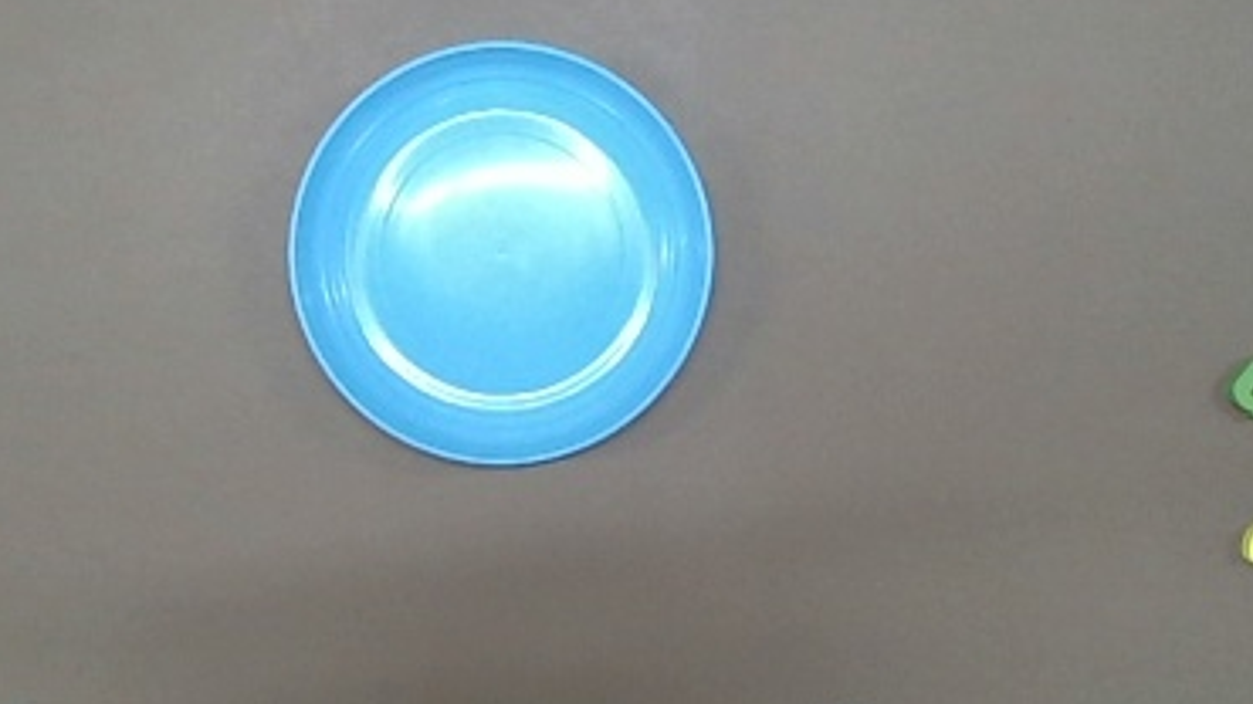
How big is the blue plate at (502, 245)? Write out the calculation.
Physical size ≈ 19.7 cm
Edge pixels: (289, 253), (712, 253)
Size in the image = 712 - 289 = 423 px
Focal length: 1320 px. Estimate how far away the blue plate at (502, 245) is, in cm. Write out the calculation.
Depth = focal length · physical size / size in the image = 1320 · 19.7 / 423 = 61.5 cm
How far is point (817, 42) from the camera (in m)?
0.635
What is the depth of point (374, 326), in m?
0.625
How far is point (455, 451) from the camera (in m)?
0.613
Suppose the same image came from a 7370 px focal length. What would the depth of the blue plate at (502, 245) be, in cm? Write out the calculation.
Depth = focal length · physical size / size in the image = 7370 · 19.7 / 423 = 343.2 cm
